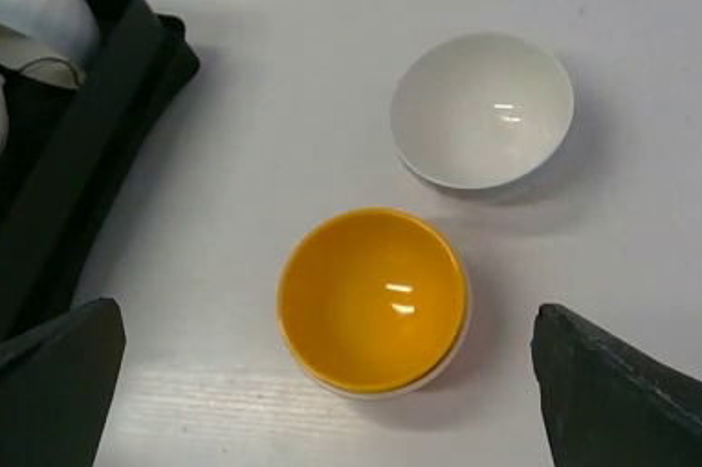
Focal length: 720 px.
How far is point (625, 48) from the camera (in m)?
0.527
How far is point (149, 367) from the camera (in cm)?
51.5
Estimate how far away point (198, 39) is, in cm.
62.6
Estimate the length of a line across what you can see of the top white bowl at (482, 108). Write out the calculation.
Real size ~ 11.6 cm
Edges: (391, 113), (572, 113)
Apparent size = 572 - 391 = 181 px
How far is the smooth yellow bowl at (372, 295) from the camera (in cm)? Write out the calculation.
Real size ~ 11.3 cm
Edges: (277, 301), (466, 301)
Apparent size = 466 - 277 = 189 px
Depth = focal length * real size / apparent size = 720 * 11.3 / 189 = 43.0 cm
